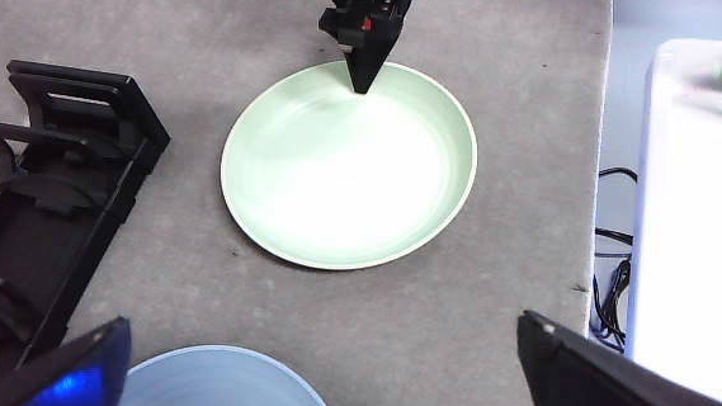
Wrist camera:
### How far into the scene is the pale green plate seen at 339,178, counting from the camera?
0.464 m.

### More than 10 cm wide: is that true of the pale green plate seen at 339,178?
Yes.

